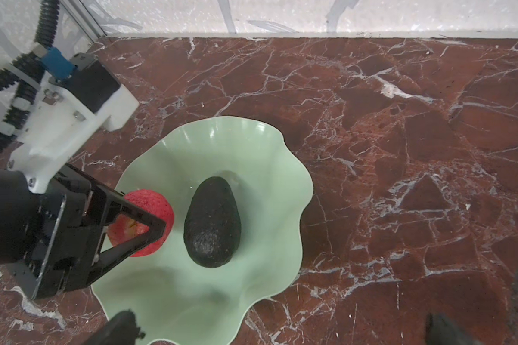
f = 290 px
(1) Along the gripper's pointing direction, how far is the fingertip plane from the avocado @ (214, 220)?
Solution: Roughly 0.167 m.
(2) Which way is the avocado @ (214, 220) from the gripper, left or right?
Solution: Left.
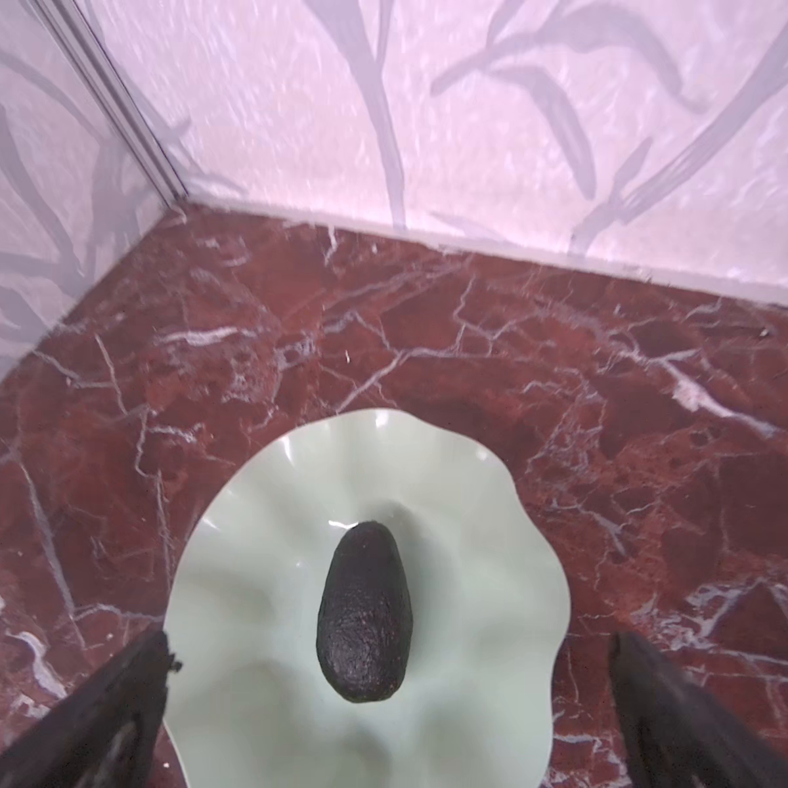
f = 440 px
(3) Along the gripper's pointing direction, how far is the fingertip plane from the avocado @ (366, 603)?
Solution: Roughly 0.113 m.
